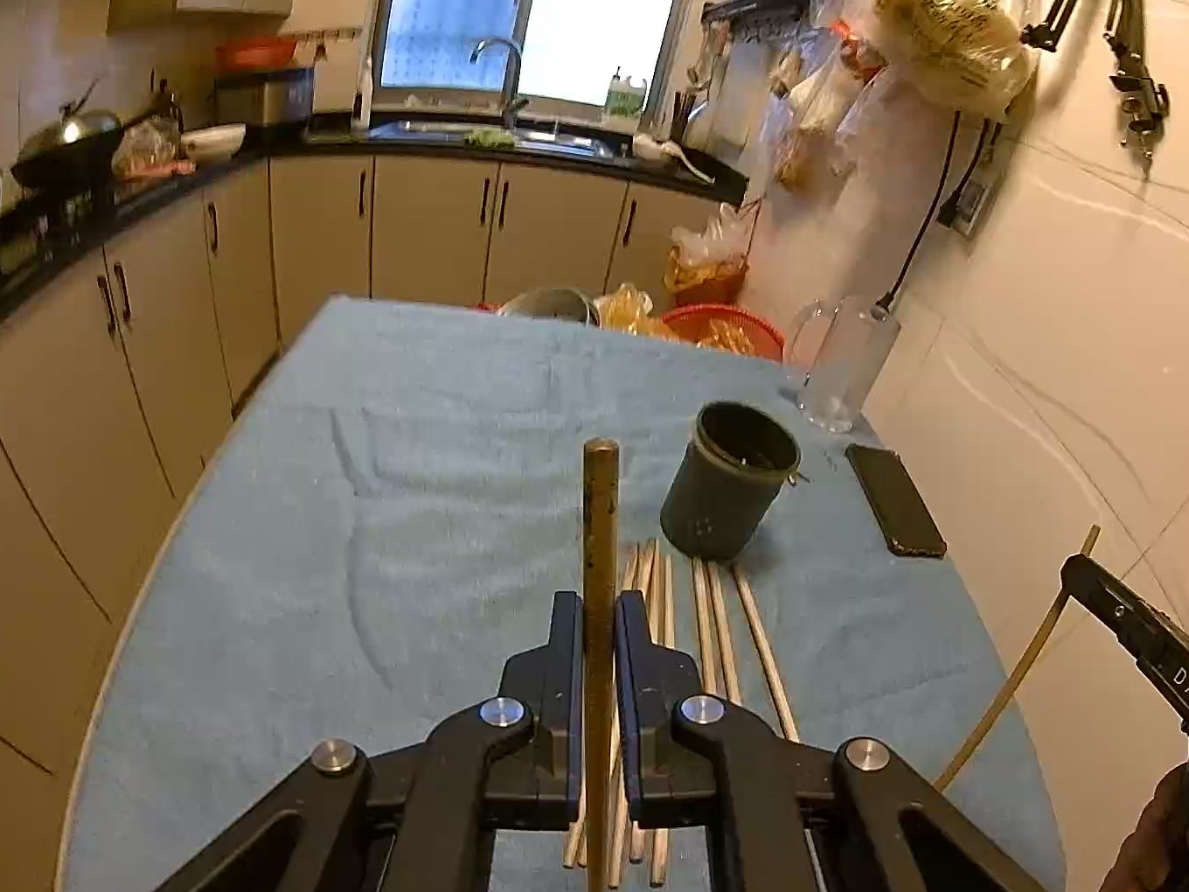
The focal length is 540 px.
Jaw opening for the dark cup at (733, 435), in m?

~0.070 meters

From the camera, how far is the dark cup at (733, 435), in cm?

~40.2 centimeters

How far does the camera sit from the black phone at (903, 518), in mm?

~490 millimeters

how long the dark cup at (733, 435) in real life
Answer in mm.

~121 millimeters

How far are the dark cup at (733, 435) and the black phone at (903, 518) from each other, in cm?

~24.6 centimeters

